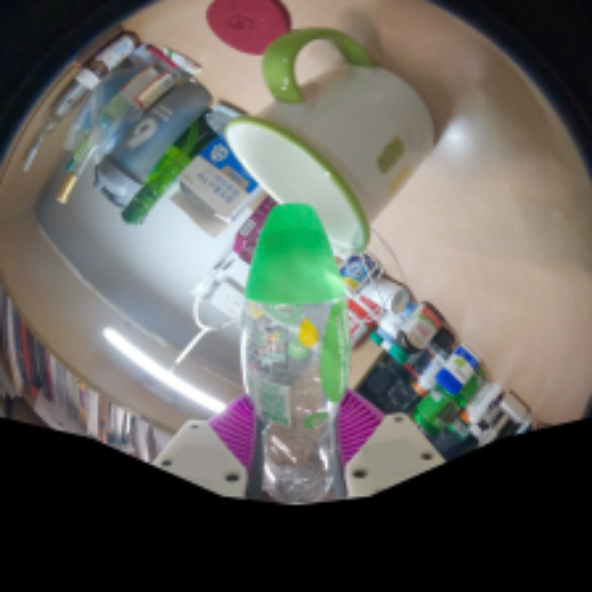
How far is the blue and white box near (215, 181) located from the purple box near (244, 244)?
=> approximately 12.1 cm
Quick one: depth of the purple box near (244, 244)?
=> approximately 38.4 cm
